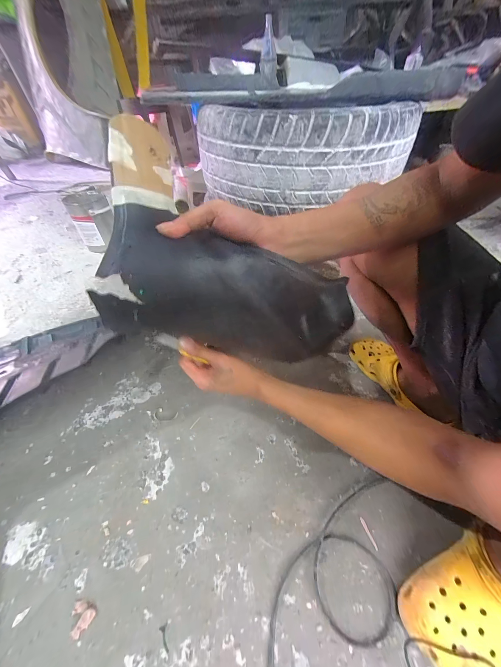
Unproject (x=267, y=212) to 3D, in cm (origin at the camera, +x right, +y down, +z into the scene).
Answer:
(4.4, -31.5, 61.4)

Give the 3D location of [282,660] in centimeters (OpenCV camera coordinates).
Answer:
(4.4, 44.8, 32.4)

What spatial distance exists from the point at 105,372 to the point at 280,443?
0.481m

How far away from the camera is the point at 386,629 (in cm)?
33.9

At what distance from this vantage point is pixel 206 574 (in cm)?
38.1

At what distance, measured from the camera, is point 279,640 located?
0.336m

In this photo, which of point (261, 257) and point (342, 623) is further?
point (342, 623)

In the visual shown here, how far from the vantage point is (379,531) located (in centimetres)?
41.2

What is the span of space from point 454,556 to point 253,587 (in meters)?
0.310

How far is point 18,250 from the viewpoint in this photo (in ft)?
3.527

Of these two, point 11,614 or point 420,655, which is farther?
point 11,614

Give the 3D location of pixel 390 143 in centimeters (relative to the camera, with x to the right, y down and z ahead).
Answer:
(31.2, -42.4, 52.7)

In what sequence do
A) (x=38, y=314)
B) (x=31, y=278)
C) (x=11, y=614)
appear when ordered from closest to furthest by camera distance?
(x=11, y=614)
(x=38, y=314)
(x=31, y=278)

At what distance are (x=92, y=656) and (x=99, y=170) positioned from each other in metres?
2.533

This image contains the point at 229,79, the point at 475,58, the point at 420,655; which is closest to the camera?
the point at 420,655

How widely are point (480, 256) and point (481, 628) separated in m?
0.503

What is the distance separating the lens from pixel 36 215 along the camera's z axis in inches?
52.76

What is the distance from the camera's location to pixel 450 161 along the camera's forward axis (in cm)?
26.5

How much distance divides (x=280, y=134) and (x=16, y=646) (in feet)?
3.176

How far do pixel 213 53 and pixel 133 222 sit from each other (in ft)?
5.513

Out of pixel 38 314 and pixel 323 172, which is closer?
pixel 323 172

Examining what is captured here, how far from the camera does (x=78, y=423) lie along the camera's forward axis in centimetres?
55.1

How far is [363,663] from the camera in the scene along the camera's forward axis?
32.1 centimetres
